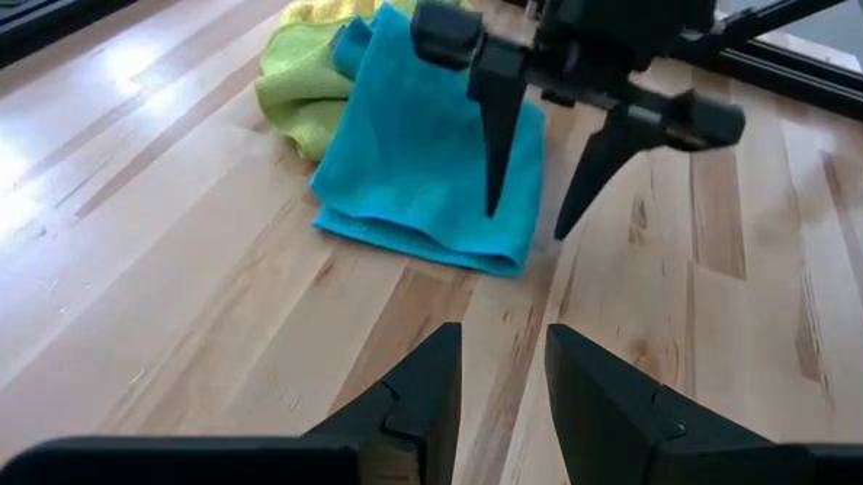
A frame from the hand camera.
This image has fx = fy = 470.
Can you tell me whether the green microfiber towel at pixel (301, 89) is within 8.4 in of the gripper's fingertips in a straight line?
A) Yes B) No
B
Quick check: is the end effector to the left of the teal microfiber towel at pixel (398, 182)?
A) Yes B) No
B
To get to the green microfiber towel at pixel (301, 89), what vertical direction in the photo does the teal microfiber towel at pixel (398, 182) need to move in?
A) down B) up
B
